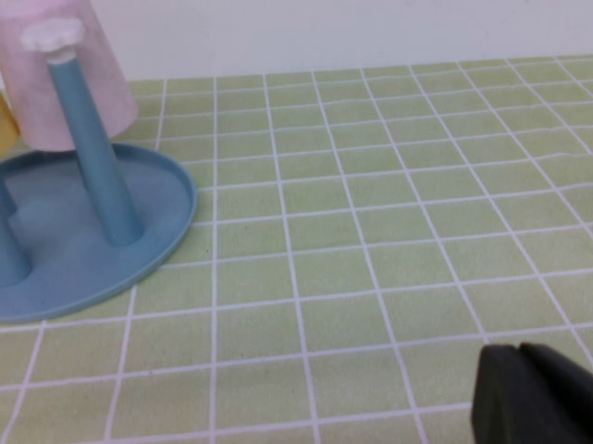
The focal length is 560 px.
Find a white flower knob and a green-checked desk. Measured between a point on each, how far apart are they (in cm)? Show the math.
White flower knob: at (51, 35), depth ≈ 28.1 cm
Green-checked desk: at (389, 213), depth ≈ 40.6 cm
Offset in the image plane ≈ 20.9 cm
Depth offset = 40.6 - 28.1 = 12.5 cm
Distance = √(offset in the image plane² + depth offset²) = √(20.9² + 12.5²) = 24.4 cm
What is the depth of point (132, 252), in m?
0.376
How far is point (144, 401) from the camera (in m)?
0.292
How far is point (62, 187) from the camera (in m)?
0.432
